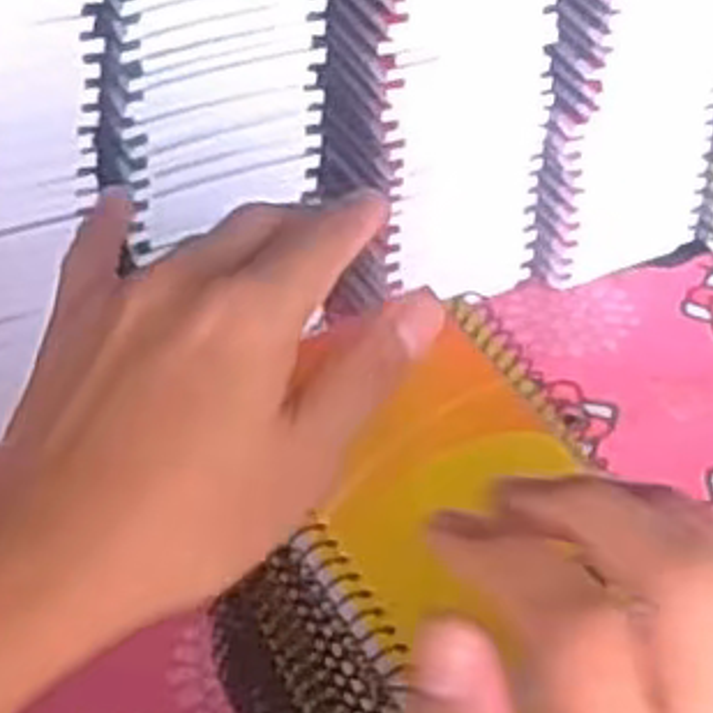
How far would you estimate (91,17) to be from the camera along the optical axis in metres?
0.565

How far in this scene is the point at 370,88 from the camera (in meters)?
0.640

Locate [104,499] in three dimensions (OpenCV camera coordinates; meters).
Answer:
(-0.058, 0.033, 0.352)

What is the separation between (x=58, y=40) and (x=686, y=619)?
0.364 m

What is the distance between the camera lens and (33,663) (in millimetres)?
345

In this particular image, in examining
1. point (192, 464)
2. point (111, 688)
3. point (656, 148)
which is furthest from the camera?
point (656, 148)

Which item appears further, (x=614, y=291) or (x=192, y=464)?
(x=614, y=291)

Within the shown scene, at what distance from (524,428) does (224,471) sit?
10.6 cm

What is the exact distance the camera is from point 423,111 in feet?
2.174

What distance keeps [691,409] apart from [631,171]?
0.412ft

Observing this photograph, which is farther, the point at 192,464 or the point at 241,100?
the point at 241,100

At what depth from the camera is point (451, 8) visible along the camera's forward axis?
62.8cm

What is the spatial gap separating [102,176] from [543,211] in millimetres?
239

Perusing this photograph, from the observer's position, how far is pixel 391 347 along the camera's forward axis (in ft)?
1.306

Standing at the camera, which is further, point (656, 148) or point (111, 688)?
point (656, 148)

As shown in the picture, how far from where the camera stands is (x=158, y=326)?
376mm

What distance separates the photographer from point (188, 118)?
621mm

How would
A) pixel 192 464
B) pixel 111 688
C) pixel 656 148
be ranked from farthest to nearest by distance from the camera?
pixel 656 148, pixel 111 688, pixel 192 464

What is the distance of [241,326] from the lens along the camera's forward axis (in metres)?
0.373

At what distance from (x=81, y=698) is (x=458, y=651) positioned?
12.97 inches

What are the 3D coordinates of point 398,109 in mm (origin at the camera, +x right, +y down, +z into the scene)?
(18, -109, 650)

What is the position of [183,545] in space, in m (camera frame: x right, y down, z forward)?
(-0.040, 0.044, 0.354)

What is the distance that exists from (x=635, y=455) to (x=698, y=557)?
0.393m
